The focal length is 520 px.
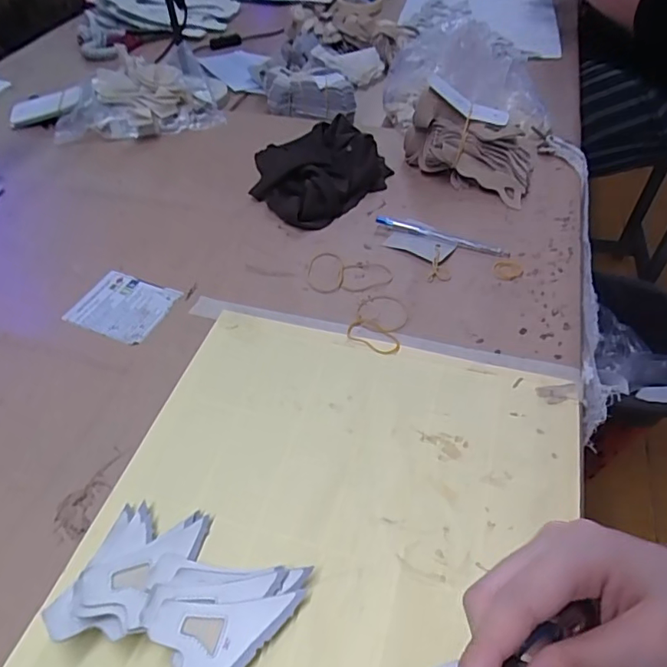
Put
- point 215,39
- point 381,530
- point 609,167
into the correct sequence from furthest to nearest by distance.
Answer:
point 609,167 → point 215,39 → point 381,530

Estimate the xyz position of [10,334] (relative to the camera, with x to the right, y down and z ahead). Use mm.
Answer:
(-288, 1, 466)

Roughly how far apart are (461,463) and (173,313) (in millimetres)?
286

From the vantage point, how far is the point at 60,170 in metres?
0.648

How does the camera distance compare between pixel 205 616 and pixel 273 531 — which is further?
pixel 273 531

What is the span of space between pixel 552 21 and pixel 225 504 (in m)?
1.161

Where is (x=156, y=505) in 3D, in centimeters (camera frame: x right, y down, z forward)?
(-12.2, 11.9, 36.0)

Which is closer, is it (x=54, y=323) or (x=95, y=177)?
(x=54, y=323)

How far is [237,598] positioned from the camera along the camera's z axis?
31.3 centimetres

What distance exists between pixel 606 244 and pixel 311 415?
1.424 meters

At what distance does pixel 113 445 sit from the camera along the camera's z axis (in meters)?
0.396

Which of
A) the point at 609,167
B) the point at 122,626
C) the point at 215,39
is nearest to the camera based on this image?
the point at 122,626

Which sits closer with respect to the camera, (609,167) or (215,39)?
(215,39)

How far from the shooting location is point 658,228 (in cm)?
147.2

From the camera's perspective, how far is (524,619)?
0.202 m

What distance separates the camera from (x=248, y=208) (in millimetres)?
582

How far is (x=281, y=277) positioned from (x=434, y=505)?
0.849ft

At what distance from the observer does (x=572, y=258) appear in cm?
51.6

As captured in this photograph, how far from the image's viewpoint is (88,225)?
1.873 ft

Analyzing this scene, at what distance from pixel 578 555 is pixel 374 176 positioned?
0.485m

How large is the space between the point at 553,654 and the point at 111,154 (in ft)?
2.302

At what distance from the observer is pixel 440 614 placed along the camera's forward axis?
315mm

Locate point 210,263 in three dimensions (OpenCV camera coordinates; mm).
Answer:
(-125, -71, 529)
